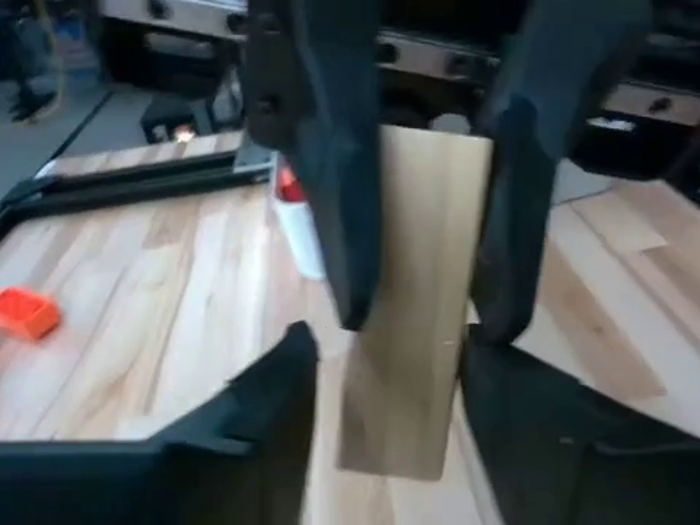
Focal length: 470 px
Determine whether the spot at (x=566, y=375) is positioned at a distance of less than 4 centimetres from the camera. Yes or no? No
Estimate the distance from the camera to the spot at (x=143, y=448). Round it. 4 centimetres
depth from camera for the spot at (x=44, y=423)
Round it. 32 centimetres
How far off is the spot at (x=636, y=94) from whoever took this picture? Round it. 14 centimetres
